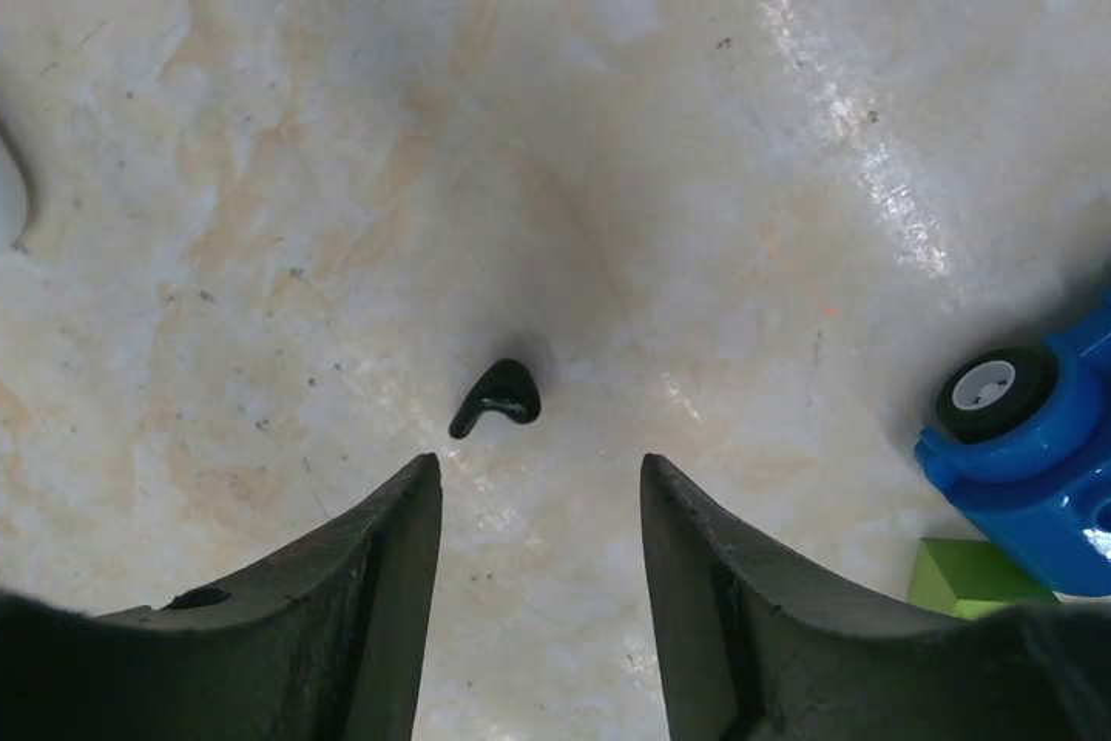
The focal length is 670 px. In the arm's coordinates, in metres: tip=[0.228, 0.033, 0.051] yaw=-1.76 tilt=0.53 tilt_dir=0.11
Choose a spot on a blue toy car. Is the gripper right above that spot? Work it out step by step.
Blue toy car: at (1070, 462)
Where the gripper would land: (567, 399)
Error right in the image: about 0.112 m
Error up in the image: about 0.006 m (measured parallel to the ground, though from here the point appears below the landing spot)
Image right, in the arm's axes = (cos(yaw), sin(yaw)) = (cos(-1.76), sin(-1.76)) = (-0.188, -0.982)
Image up, in the arm's axes = (-sin(yaw), cos(yaw)) = (0.982, -0.188)
Move = error right * image right + error up * image up = 0.112 * (-0.188, -0.982) + 0.006 * (0.982, -0.188) = (-0.015, -0.111) m
Goal = tip + move = (0.228, 0.033) + (-0.015, -0.111) = (0.213, -0.078) m
Length of the move = sqrt((-0.015)^2 + (-0.111)^2) = 0.112 m
Lined up (within 0.02 m)? 0.112 >= 0.02, so no
